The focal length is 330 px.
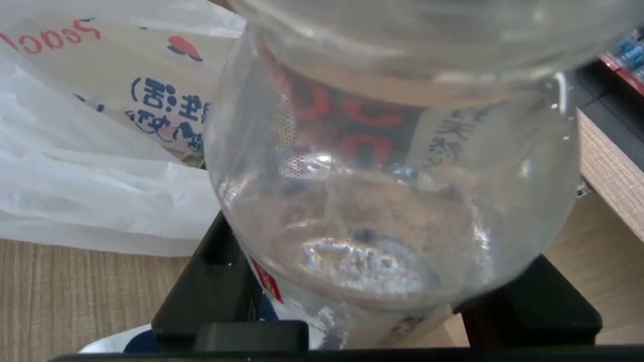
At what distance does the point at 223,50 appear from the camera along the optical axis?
0.289 meters

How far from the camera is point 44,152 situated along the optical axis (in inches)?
6.43

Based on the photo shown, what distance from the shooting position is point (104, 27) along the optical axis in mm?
236

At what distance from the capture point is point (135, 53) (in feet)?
0.818

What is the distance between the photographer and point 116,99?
246 mm

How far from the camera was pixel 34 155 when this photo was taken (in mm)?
162

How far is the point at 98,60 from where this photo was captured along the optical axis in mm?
237

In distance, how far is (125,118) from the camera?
255 mm

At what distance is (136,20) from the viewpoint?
9.52 inches
